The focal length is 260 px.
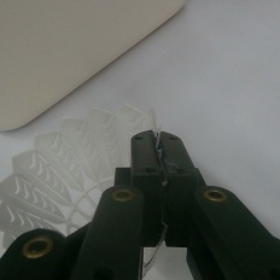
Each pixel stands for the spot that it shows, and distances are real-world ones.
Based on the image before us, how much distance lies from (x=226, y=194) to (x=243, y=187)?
0.13 metres

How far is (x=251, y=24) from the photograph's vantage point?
264mm

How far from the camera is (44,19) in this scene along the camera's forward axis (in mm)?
160

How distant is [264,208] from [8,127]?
200 millimetres

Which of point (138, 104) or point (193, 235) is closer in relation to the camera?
point (193, 235)

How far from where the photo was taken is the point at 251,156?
200 millimetres

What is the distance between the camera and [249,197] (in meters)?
0.19

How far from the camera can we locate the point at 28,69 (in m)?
0.18

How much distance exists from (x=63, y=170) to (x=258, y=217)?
13.4 cm

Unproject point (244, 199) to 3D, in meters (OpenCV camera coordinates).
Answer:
(0.072, 0.041, 0.185)

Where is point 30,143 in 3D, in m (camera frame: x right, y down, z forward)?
(-0.091, 0.003, 0.215)

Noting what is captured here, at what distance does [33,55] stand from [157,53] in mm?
123

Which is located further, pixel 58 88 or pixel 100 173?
pixel 58 88

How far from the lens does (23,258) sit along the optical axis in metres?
0.05

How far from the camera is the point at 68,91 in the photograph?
0.730 ft

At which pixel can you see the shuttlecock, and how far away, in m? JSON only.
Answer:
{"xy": [71, 170], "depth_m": 0.168}

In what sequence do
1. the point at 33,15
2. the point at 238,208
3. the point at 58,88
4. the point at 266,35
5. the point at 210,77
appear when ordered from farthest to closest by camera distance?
the point at 266,35
the point at 210,77
the point at 58,88
the point at 33,15
the point at 238,208

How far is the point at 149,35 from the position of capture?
26.5cm
